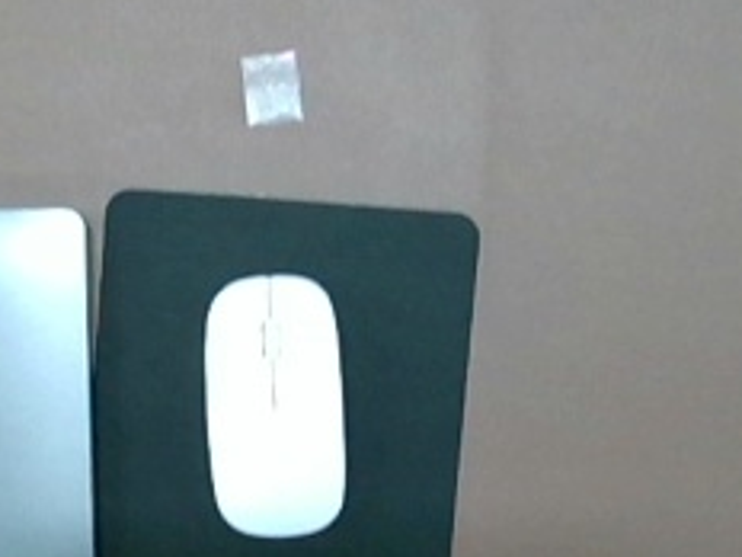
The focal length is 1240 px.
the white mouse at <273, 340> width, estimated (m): 0.058
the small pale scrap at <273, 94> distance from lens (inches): 21.1
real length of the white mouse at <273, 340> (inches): 4.5
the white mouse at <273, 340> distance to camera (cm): 53.9
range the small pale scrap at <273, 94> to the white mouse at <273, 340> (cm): 10.6
